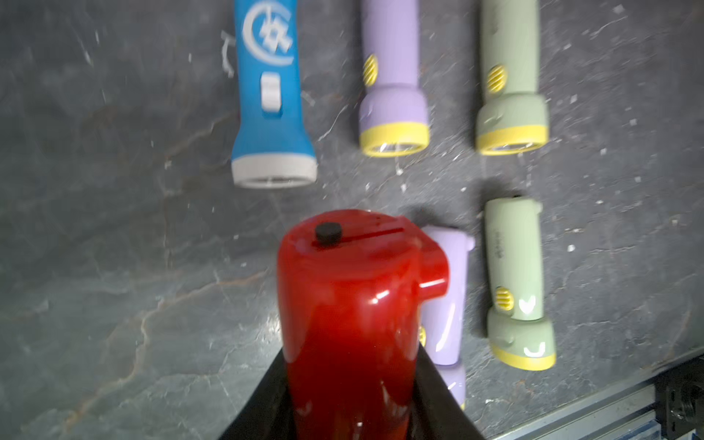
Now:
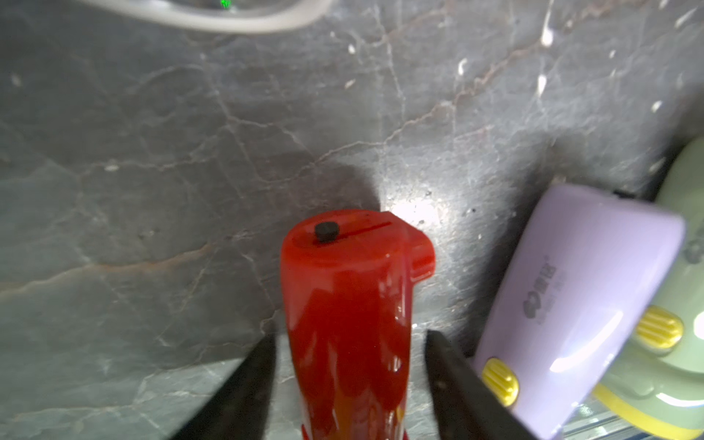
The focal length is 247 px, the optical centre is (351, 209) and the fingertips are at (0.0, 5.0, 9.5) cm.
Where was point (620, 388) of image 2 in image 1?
[501, 343]
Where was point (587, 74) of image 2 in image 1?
[423, 181]
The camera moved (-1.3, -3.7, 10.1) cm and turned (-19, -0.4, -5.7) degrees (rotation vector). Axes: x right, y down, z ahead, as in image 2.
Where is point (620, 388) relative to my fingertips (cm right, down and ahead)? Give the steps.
Same point in image 1: (501, 343)
Lens distortion: small
With the camera's turn undone = (501, 343) rotated by (19, 0.4, 5.7) degrees = (477, 263)
Shift in x = 477 − 620 = -143 px
Pixels from centre = 477 − 351 = 126 px
Depth = (focal length × move right − pixels from centre × move ahead) ÷ shift = (247 × (-1.3) − 126 × 10.1) ÷ (-143) = (-321.1 − 1272.6) ÷ (-143) = -1593.7 ÷ (-143) = 11.1 cm
Right of the camera ≈ 12.2 cm
Down from the camera ≈ 7.6 cm
From the fingertips = (right, down, depth) − fingertips = (12.2, 7.6, 11.1) − (0.0, 5.0, 9.5) = (12.2, 2.6, 1.6) cm
If I closed now, would that point be between the fingertips? no
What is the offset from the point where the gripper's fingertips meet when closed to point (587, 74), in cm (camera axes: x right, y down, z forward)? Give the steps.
Same point in image 1: (423, 181)
Lens distortion: small
With the camera's turn undone = (423, 181) rotated by (19, 0.4, 5.7) degrees = (439, 100)
Shift in x = 439 − 587 = -148 px
Pixels from centre = 439 − 351 = 88 px
Depth = (focal length × move right − pixels from centre × move ahead) ÷ shift = (247 × (-1.3) − 88 × 10.1) ÷ (-148) = (-321.1 − 888.8) ÷ (-148) = -1209.9 ÷ (-148) = 8.2 cm
Right of the camera ≈ 7.9 cm
Down from the camera ≈ -4.2 cm
From the fingertips = (right, down, depth) − fingertips = (7.9, -4.2, 8.2) − (0.0, 5.0, 9.5) = (7.9, -9.2, -1.3) cm
If I closed now, would that point be between the fingertips? no
